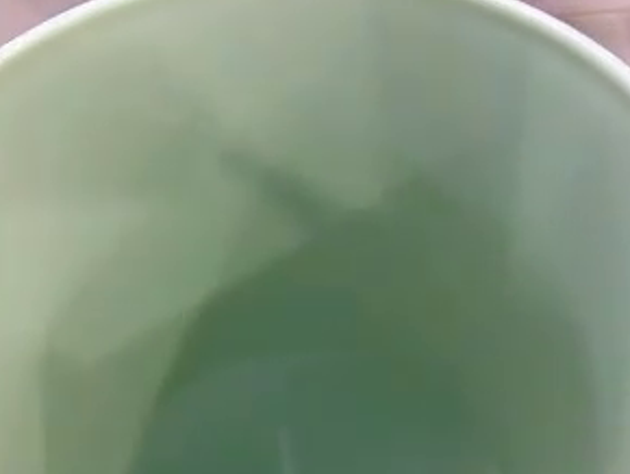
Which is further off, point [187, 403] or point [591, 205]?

point [187, 403]

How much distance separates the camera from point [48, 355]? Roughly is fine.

about 0.11 metres

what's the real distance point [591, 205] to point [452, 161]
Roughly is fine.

about 0.02 metres

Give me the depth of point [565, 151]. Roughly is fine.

about 0.10 metres

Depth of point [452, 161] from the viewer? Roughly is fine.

about 0.11 metres

